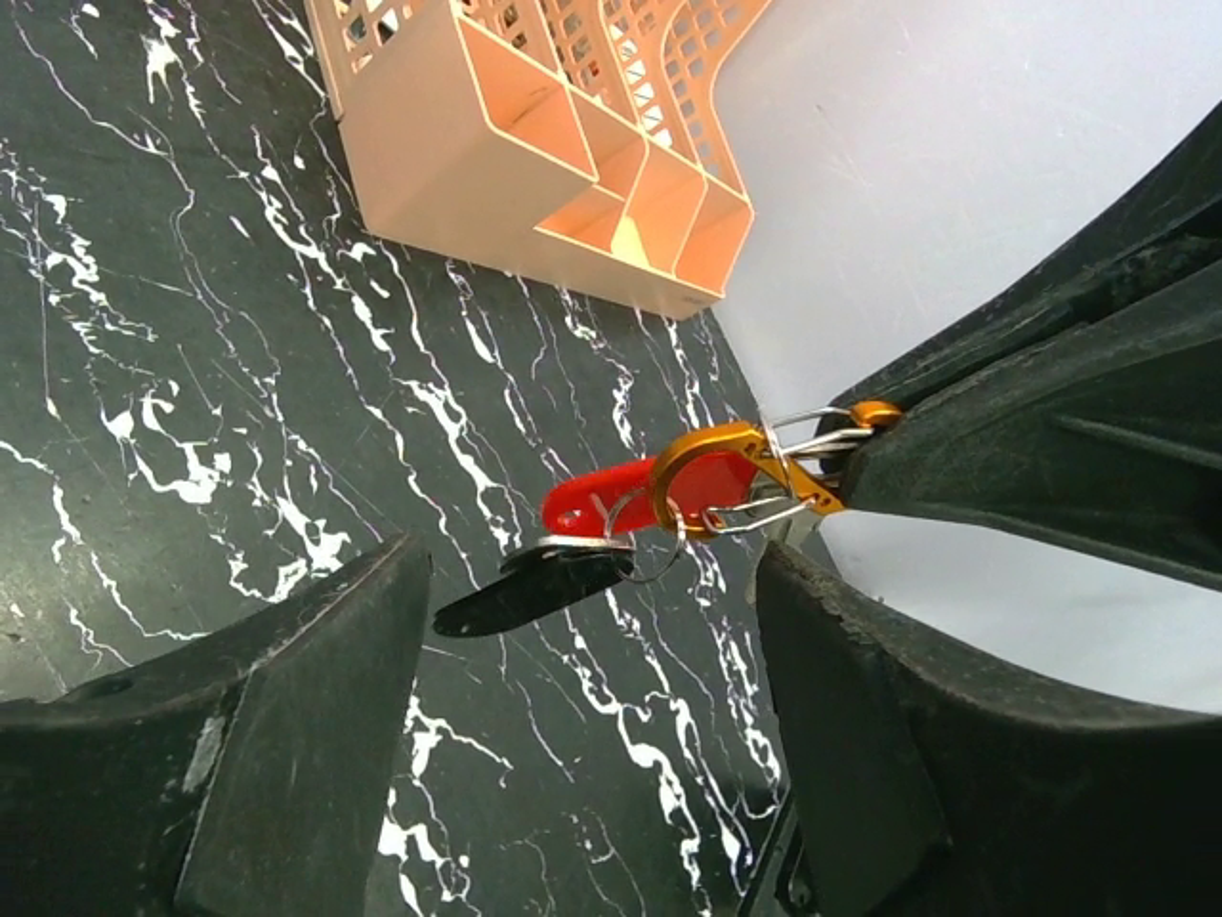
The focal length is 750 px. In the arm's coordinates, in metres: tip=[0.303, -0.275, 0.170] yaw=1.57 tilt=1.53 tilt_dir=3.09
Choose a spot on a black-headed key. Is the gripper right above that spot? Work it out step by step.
Black-headed key: at (520, 595)
Spot straight below the gripper: (588, 558)
Gap right in the image ~ -0.013 m
Gap up in the image ~ -0.012 m
Image right, in the arm's axes = (cos(yaw), sin(yaw)) = (cos(1.57), sin(1.57)) = (0.001, 1.000)
Image up, in the arm's axes = (-sin(yaw), cos(yaw)) = (-1.000, 0.001)
Move = gap right * image right + gap up * image up = -0.013 * (0.001, 1.000) + (-0.012) * (-1.000, 0.001) = (0.012, -0.013) m
Target = tip + move = (0.303, -0.275) + (0.012, -0.013) = (0.315, -0.288) m
Length of the move = sqrt(0.012**2 + (-0.013)**2) = 0.018 m
Lined up (within 0.02 m)? 0.018 < 0.02, so yes
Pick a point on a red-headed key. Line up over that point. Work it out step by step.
Red-headed key: at (608, 501)
Spot straight below the gripper: (588, 558)
Gap right in the image ~ -0.013 m (measured parallel to the ground, though from here the point appears right of the landing spot)
Gap up in the image ~ 0.000 m
Image right, in the arm's axes = (cos(yaw), sin(yaw)) = (cos(1.57), sin(1.57)) = (0.001, 1.000)
Image up, in the arm's axes = (-sin(yaw), cos(yaw)) = (-1.000, 0.001)
Move = gap right * image right + gap up * image up = -0.013 * (0.001, 1.000) + 0.000 * (-1.000, 0.001) = (0.000, -0.013) m
Target = tip + move = (0.303, -0.275) + (0.000, -0.013) = (0.303, -0.288) m
Length of the move = sqrt(0.000**2 + (-0.013)**2) = 0.013 m
Lined up before the move (within 0.02 m)? 0.013 < 0.02, so yes
